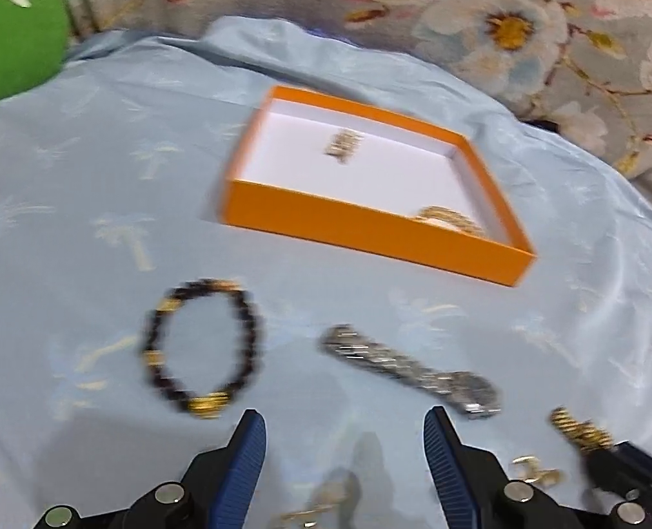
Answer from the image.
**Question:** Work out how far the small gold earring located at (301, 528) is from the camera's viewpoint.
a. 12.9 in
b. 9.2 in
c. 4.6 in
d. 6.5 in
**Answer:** c.

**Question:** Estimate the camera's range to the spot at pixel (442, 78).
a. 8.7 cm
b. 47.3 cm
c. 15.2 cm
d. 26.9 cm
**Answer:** b.

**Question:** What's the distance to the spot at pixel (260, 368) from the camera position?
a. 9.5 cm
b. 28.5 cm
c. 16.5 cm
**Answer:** c.

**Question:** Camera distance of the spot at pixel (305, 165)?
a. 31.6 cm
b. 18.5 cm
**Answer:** a.

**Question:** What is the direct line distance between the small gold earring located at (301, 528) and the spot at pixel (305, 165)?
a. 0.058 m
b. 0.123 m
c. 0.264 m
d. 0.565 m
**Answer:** c.

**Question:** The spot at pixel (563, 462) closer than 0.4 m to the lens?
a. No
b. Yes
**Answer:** b.

